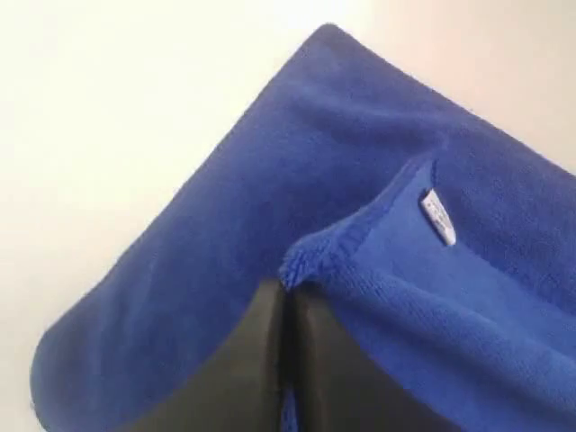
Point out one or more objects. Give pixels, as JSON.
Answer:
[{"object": "small white tag", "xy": [438, 219]}]

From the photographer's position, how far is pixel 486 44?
0.255 m

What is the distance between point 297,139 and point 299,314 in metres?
0.168

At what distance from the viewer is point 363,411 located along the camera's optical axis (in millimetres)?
63

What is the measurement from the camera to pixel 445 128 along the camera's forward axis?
240 mm

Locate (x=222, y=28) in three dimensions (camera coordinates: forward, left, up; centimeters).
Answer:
(30.0, 4.3, 11.3)

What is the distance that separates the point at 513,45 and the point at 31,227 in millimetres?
318

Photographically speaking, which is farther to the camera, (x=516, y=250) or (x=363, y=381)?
(x=516, y=250)

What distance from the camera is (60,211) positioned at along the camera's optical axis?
29.4 centimetres

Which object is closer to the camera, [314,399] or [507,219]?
[314,399]

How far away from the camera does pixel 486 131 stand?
0.241 meters

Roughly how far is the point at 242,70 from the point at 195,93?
0.112 ft

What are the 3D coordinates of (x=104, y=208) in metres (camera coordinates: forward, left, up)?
(0.287, 0.117, -0.007)

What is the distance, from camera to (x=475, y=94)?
24.9 centimetres

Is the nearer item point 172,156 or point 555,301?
point 555,301

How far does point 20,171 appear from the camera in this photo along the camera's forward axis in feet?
1.018

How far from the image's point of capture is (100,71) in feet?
1.034

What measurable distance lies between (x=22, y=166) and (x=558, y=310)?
336 millimetres
